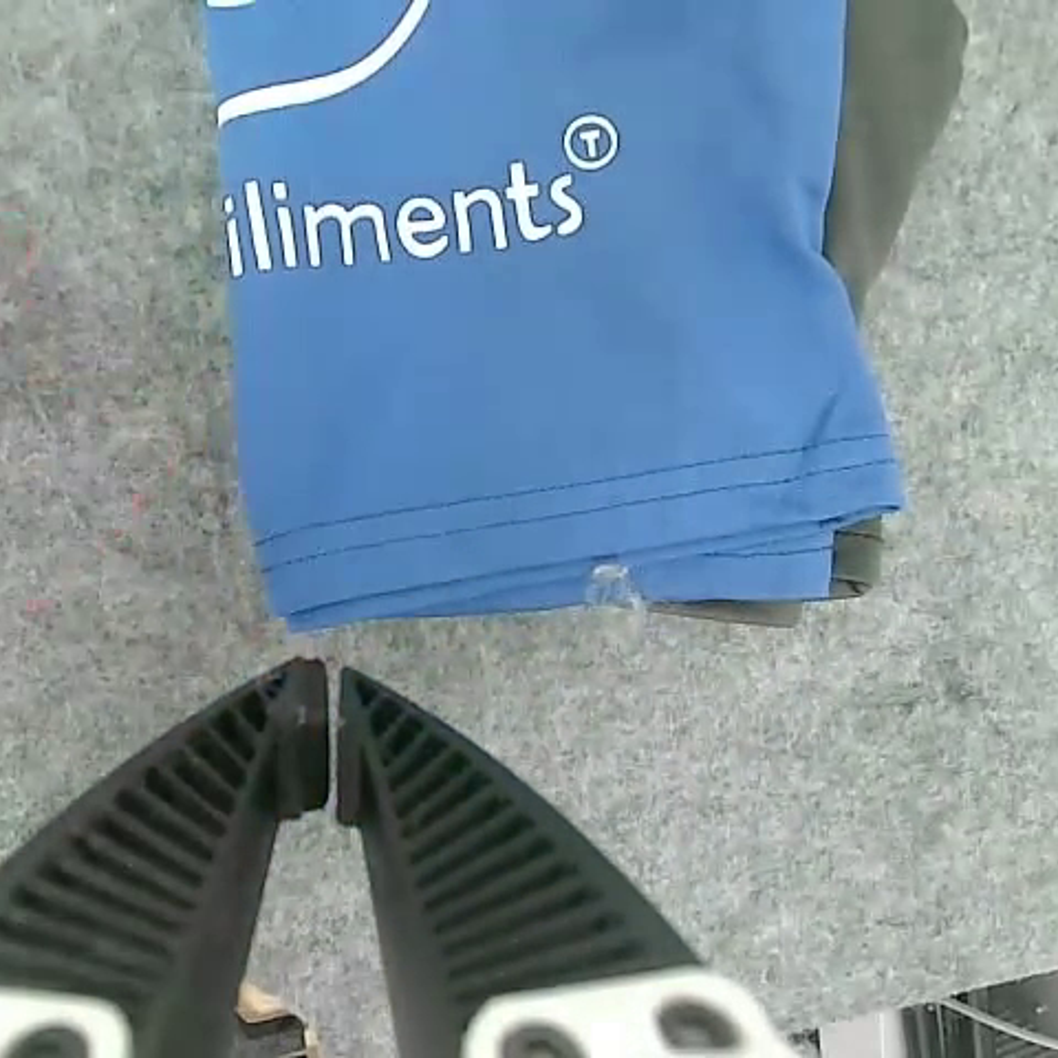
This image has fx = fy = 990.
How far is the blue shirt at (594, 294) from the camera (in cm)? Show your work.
Actual size ~ 14.0 cm
Edges: (234, 317), (839, 279)
Size in pixels = sqrt((839 - 234)**2 + (317 - 279)**2) = 606 px
Depth = focal length * actual size / size in pixels = 990 * 14.0 / 606 = 22.9 cm
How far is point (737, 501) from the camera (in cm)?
23.3
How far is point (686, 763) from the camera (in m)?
0.292
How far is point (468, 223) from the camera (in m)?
0.229
